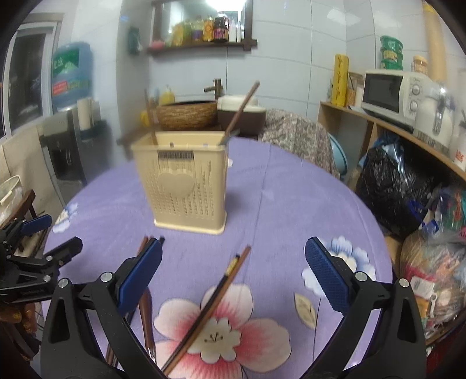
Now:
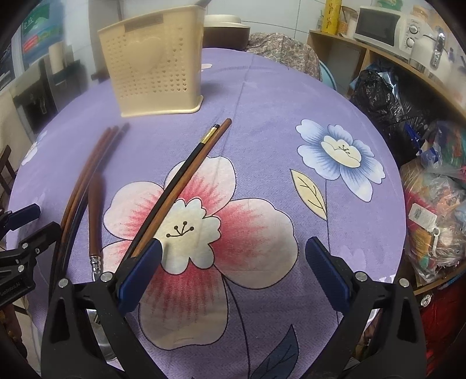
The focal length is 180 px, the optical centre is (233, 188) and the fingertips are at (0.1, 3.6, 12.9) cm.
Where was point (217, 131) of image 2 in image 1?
[238, 262]
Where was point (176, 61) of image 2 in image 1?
[205, 193]
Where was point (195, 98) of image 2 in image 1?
[221, 219]
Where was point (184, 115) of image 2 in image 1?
[211, 236]
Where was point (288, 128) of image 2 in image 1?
[297, 250]
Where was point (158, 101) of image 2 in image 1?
[189, 220]
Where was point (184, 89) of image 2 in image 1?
[211, 215]
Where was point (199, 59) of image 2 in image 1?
[224, 188]
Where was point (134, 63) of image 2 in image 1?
[168, 187]
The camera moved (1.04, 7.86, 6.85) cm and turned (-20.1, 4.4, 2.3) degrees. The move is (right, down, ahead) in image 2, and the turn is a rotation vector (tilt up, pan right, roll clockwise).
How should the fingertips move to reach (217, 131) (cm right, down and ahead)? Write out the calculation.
In image 1: (238, 262)
Lens distortion: too large to triangulate
Estimated depth: about 20.0 cm
Right of the camera: about -1.8 cm
Down from the camera: about -6.6 cm
Offset = (right, down, depth) - fingertips = (-1.8, -6.6, 20.0) - (0.1, 3.6, 12.9) = (-1.9, -10.2, 7.1) cm
Would the fingertips close on that exact spot? no
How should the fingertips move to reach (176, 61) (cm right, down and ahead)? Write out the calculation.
In image 1: (205, 193)
Lens distortion: too large to triangulate
Estimated depth: about 17.2 cm
Right of the camera: about -7.1 cm
Down from the camera: about -15.5 cm
Offset = (right, down, depth) - fingertips = (-7.1, -15.5, 17.2) - (0.1, 3.6, 12.9) = (-7.2, -19.1, 4.3) cm
Would the fingertips close on that exact spot? no
